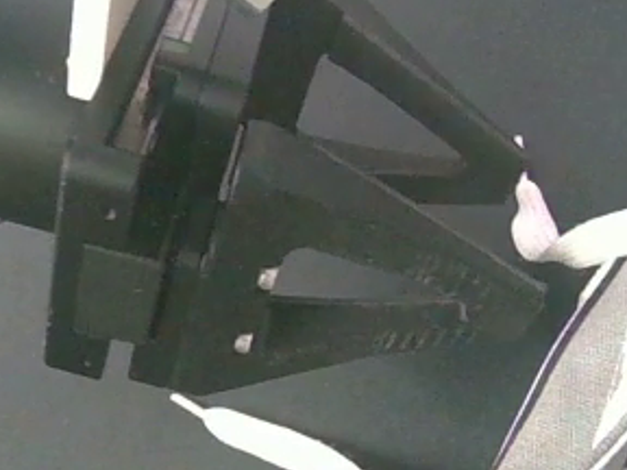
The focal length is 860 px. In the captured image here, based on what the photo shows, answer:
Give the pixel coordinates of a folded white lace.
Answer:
[323, 460]

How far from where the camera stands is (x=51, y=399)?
0.316 meters

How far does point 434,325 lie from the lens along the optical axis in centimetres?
19.2

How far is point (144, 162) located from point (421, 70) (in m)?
0.085

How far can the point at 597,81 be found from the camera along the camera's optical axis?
0.857ft

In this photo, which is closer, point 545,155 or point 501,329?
point 501,329

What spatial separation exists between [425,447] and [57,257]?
0.114 metres

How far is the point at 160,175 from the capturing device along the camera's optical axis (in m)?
0.159

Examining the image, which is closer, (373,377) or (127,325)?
(127,325)

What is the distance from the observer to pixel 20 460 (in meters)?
0.305

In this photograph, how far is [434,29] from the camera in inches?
12.37

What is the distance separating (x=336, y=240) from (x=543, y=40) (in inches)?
5.89

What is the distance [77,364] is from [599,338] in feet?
0.364

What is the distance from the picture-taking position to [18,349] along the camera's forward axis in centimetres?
34.5

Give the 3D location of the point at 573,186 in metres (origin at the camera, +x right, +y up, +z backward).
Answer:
(0.072, 0.013, -0.245)

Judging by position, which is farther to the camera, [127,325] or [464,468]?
[464,468]

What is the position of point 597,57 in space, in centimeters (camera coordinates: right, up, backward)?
(8.4, 5.3, -26.6)

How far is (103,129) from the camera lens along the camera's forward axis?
145 millimetres
